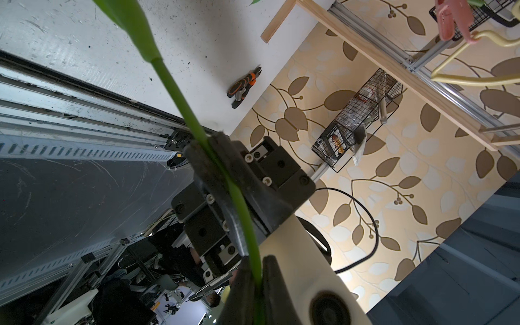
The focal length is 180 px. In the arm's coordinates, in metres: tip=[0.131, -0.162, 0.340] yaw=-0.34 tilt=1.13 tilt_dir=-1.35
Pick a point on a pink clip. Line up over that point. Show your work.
Pink clip: pixel (454, 10)
Going straight down, the gripper lands at: (259, 264)
Gap right in the picture ≈ 0.309 m
Gap up in the picture ≈ -0.052 m, ignoring height (the point only appears above the landing spot because of the viewpoint)
Picture right, in the arm's axes = (cos(yaw), sin(yaw)) = (cos(-0.34), sin(-0.34)) = (0.943, -0.333)
Picture up, in the arm's axes = (-sin(yaw), cos(yaw)) = (0.333, 0.943)
Move = gap right · picture right + gap up · picture up = 0.309 · (0.943, -0.333) + (-0.052) · (0.333, 0.943) = (0.274, -0.152) m
New position = tip + move = (0.131, -0.162) + (0.274, -0.152) = (0.405, -0.314) m
Length of the move = √(0.274² + (-0.152)²) = 0.313 m
Already lined up (within 0.02 m)? 0.313 ≥ 0.02, so no
